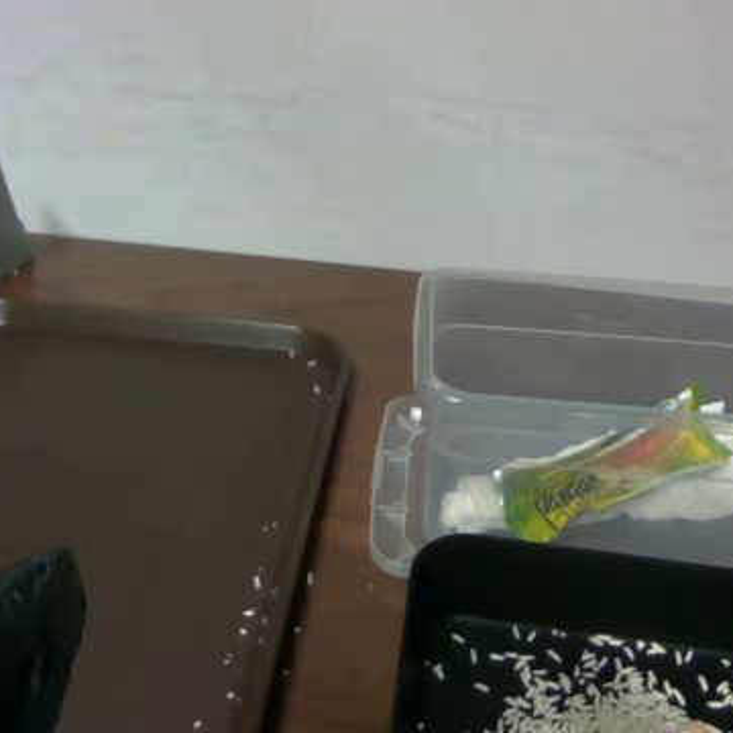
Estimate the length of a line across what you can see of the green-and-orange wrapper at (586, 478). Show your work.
True span: about 10.2 cm
Edges: (506, 512), (709, 427)
Apparent span = sqrt((709 - 506)^2 + (512 - 427)^2) = 220 px
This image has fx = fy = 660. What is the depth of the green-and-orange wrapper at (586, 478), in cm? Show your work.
Depth = focal length * true span / apparent span = 660 * 10.2 / 220 = 30.6 cm
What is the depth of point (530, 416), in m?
0.272
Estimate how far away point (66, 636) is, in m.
0.092
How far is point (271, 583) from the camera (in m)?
0.298
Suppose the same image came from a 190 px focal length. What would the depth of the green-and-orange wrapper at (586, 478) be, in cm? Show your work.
Depth = focal length * true span / apparent span = 190 * 10.2 / 220 = 8.8 cm
